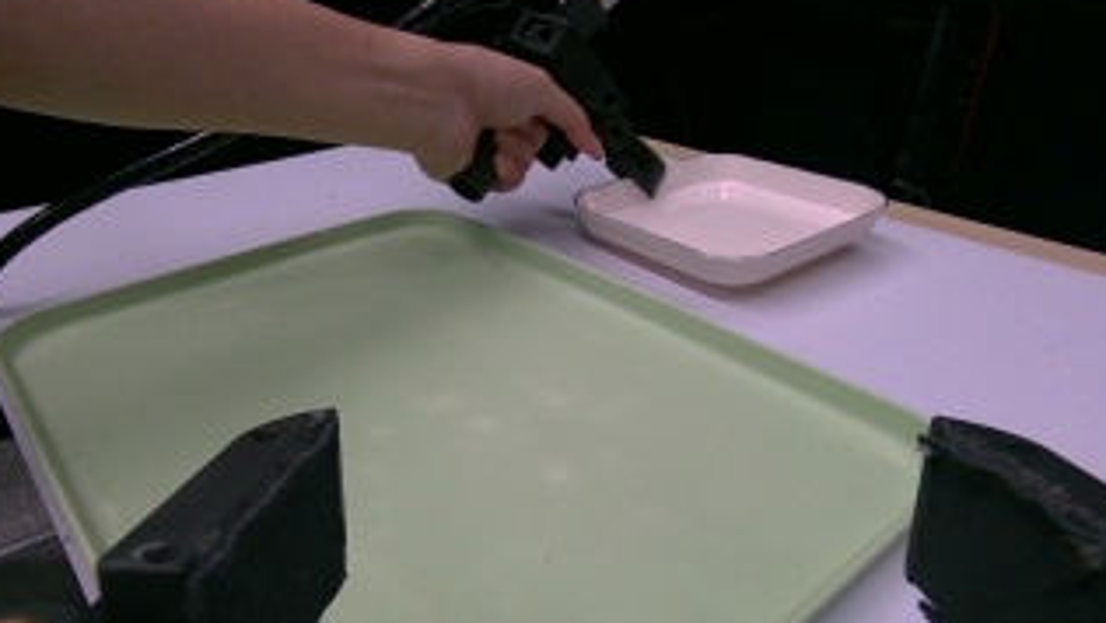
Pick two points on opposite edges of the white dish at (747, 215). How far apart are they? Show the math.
Real size ≈ 16.0 cm
Edge pixels: (597, 186), (838, 246)
Size in pixels = √((838 - 597)² + (246 - 186)²) = 248 px
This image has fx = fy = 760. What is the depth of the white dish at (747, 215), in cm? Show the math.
Depth = focal length · real size / size in pixels = 760 · 16.0 / 248 = 49.0 cm
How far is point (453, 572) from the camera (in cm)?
24.7
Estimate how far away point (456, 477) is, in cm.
28.7
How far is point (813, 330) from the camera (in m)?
0.387
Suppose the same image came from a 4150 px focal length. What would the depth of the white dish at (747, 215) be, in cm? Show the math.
Depth = focal length · real size / size in pixels = 4150 · 16.0 / 248 = 267.7 cm
